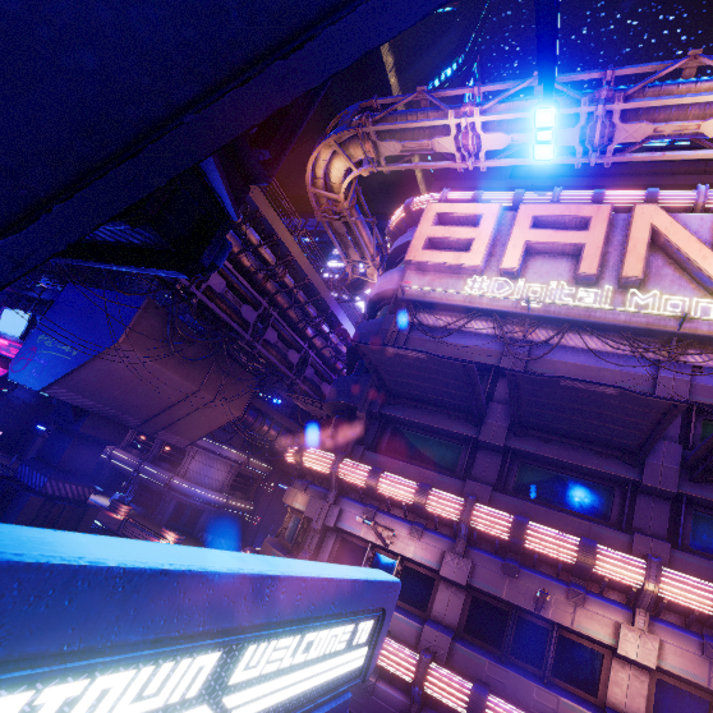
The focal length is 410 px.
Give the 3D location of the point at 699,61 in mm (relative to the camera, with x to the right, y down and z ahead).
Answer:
(11843, -10126, 14203)

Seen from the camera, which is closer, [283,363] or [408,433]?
[408,433]

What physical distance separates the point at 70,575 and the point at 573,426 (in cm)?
1400

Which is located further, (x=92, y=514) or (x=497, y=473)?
(x=92, y=514)

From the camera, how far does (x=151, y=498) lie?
136 feet

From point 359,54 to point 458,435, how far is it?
14745mm

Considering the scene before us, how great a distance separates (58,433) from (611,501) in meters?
27.1

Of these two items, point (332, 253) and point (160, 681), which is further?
point (332, 253)

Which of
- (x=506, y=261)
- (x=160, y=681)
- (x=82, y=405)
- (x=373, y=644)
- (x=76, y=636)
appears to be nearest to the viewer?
(x=76, y=636)

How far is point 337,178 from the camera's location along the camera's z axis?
2383 centimetres

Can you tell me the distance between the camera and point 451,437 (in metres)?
15.6

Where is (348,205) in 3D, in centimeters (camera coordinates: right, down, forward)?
(-47, -900, 2476)

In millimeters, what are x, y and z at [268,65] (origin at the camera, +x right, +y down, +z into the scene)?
(-320, -1066, 1547)

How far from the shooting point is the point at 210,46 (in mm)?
1501

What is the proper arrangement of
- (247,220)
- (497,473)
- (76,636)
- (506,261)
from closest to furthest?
1. (76,636)
2. (497,473)
3. (506,261)
4. (247,220)

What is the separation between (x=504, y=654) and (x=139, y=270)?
1406 centimetres

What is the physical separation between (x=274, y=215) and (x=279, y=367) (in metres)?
9.29

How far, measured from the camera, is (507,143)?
1751 centimetres

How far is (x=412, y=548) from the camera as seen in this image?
13747 mm

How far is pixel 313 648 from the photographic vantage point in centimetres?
265

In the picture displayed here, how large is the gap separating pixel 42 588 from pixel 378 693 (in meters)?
14.7

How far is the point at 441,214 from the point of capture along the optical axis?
18302 millimetres

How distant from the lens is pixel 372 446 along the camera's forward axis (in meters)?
16.6
